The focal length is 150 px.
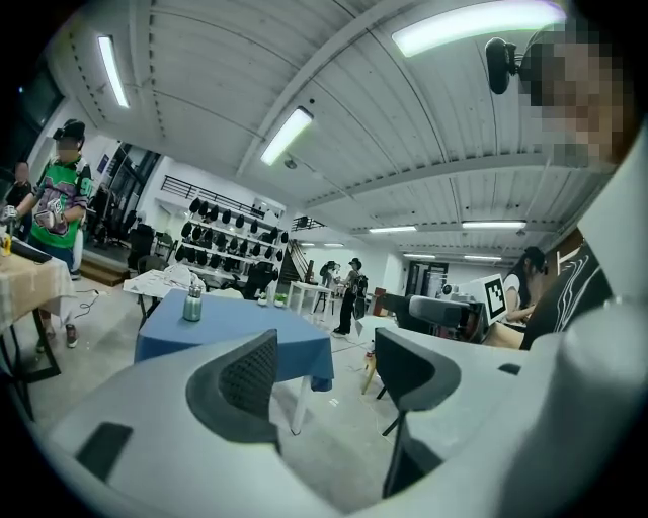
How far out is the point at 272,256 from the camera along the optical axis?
3096 millimetres

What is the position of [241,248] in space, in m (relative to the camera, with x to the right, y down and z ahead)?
(-1.570, -0.147, 2.587)

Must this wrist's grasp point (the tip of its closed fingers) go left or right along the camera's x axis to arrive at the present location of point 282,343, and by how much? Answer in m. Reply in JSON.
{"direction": "left", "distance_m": 0.187}

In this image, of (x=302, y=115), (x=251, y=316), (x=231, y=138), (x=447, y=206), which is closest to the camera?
(x=251, y=316)

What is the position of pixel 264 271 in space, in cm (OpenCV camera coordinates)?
(-100.2, 24.6, 234.8)

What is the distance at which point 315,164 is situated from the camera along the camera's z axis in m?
2.398

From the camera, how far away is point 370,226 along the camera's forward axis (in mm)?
4558

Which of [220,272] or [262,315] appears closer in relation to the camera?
[262,315]

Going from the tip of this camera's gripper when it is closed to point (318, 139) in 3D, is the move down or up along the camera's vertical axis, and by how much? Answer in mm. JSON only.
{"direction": "up", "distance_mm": 1699}

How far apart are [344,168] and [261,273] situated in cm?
222.0

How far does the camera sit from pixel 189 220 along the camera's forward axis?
197.7 cm

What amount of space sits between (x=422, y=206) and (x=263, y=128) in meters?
3.141

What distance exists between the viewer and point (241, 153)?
228.5 cm

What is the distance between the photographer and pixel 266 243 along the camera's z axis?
2.946 m

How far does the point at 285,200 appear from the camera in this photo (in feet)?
12.065

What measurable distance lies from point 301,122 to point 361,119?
713mm

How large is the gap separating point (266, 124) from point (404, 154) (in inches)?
72.16

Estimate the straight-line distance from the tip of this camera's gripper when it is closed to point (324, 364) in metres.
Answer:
0.722

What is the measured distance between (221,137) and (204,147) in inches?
25.49

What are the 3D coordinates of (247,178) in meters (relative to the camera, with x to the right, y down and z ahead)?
(-1.824, -1.792, 3.053)

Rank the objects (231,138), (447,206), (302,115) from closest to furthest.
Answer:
(302,115) → (231,138) → (447,206)

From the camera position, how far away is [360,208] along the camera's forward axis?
3.597m

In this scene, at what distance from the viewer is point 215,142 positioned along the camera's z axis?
196.4cm

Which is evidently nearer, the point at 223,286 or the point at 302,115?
the point at 302,115

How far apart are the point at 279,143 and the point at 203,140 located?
1.816m

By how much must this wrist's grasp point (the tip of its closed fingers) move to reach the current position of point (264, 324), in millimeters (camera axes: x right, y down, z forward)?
(-315, 283, 577)
